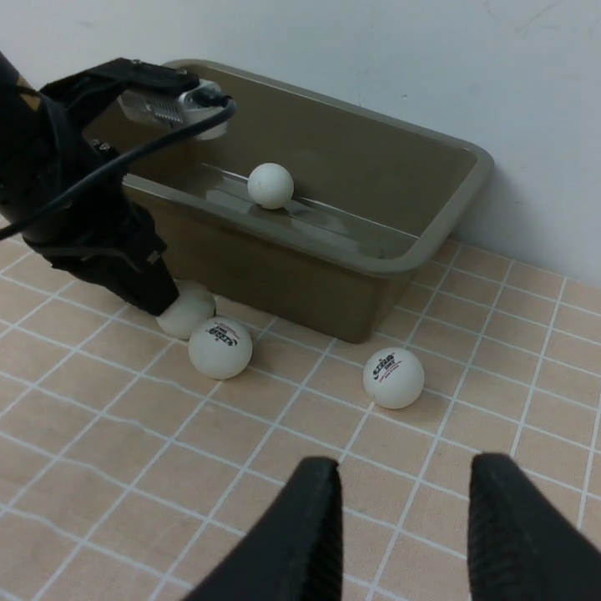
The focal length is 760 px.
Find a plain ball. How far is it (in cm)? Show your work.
Position in the image: (269, 178)
Endpoints: (270, 163), (270, 209)
Apparent span = 209 − 163 = 46 px
Actual span ≈ 3.9 cm
Distance from the camera = focal length × actual span / apparent span = 760 × 3.9 / 46 = 64.4 cm
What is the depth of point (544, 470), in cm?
47.8
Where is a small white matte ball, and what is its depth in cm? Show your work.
Position in the image: (220, 340)
Endpoints: (198, 370), (243, 326)
Apparent span = √((243 − 198)² + (370 − 326)²) = 63 px
Actual span ≈ 3.9 cm
Distance from the camera = focal length × actual span / apparent span = 760 × 3.9 / 63 = 47.0 cm
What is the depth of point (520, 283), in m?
0.647
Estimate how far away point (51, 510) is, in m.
0.401
